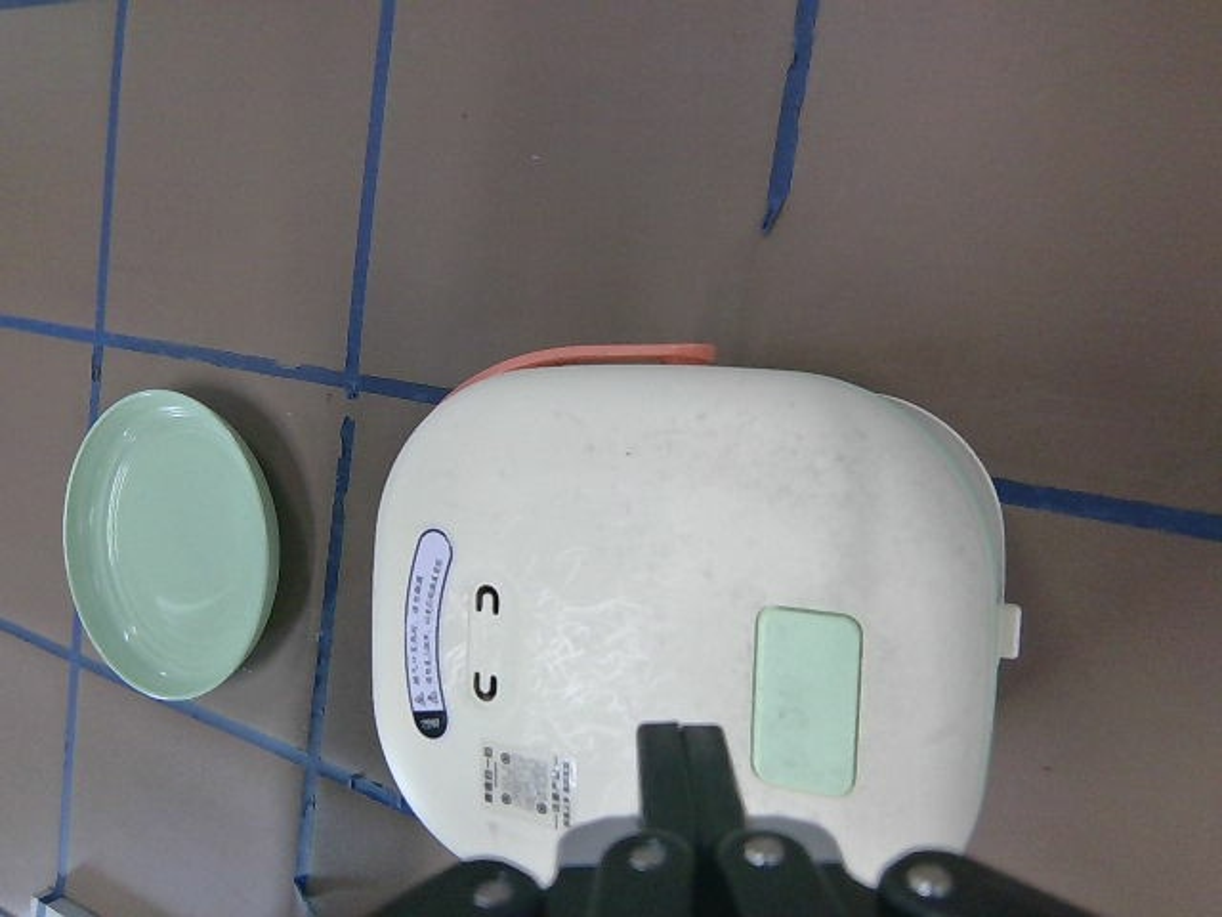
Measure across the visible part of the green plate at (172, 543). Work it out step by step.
Actual span ~ 19.8 cm
Edge pixels: (170, 392), (170, 698)
Span in the image = 698 - 392 = 306 px
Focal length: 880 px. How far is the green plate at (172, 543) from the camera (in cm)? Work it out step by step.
Depth = focal length * actual span / span in the image = 880 * 19.8 / 306 = 56.9 cm
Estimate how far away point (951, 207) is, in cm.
36.7
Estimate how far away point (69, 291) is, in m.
0.636
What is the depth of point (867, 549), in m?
0.212
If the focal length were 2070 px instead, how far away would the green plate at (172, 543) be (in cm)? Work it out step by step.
Depth = focal length * actual span / span in the image = 2070 * 19.8 / 306 = 133.9 cm
